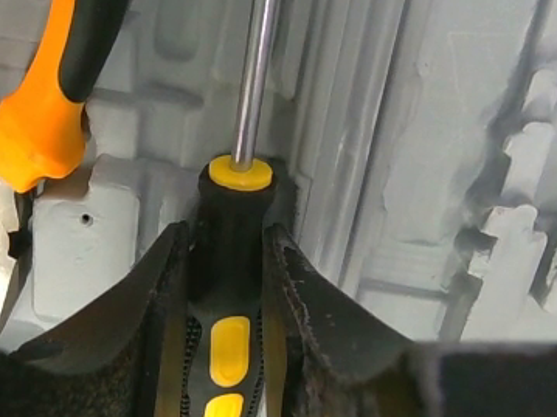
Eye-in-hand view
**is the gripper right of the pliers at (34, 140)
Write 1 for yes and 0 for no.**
1

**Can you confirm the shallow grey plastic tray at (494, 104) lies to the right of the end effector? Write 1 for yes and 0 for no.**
1

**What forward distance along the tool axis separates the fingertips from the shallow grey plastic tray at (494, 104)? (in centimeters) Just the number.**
2

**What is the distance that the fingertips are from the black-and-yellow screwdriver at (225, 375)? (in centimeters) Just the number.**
3

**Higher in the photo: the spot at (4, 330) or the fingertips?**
the fingertips

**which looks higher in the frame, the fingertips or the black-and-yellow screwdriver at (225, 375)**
the fingertips

